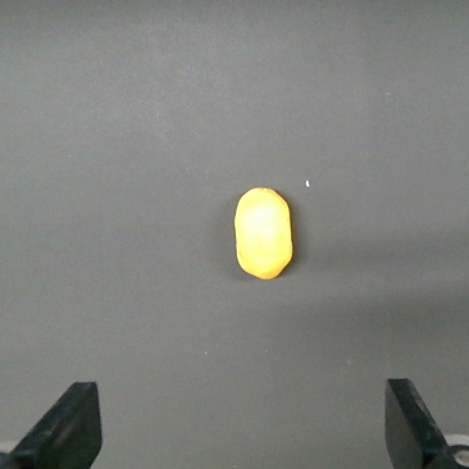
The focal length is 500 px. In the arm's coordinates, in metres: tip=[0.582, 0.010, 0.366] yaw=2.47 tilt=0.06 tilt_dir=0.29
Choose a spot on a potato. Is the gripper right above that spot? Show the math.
Potato: pixel (264, 233)
Spot straight below the gripper: (276, 246)
Gap right in the picture ≈ -0.011 m
Gap up in the picture ≈ 0.012 m
Picture right, in the arm's axes = (cos(yaw), sin(yaw)) = (cos(2.47), sin(2.47)) = (-0.783, 0.622)
Picture up, in the arm's axes = (-sin(yaw), cos(yaw)) = (-0.622, -0.783)
Move = gap right × picture right + gap up × picture up = -0.011 × (-0.783, 0.622) + 0.012 × (-0.622, -0.783) = (0.001, -0.016) m
Target = tip + move = (0.582, 0.010) + (0.001, -0.016) = (0.583, -0.006) m
Length of the move = √(0.001² + (-0.016)²) = 0.016 m
Lined up (within 0.02 m)? 0.016 < 0.02, so yes
